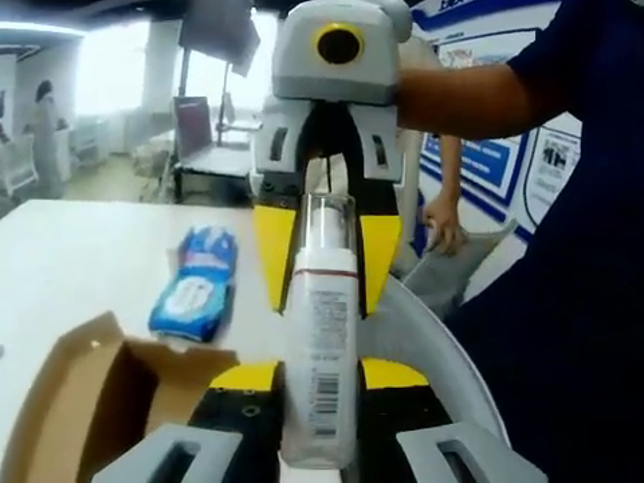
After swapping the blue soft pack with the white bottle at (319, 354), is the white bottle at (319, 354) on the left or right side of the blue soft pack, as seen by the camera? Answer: left
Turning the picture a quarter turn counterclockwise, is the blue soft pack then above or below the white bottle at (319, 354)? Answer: below
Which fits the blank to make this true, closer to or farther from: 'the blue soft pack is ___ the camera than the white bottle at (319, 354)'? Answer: farther from
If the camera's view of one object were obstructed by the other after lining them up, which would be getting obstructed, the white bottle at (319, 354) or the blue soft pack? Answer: the blue soft pack
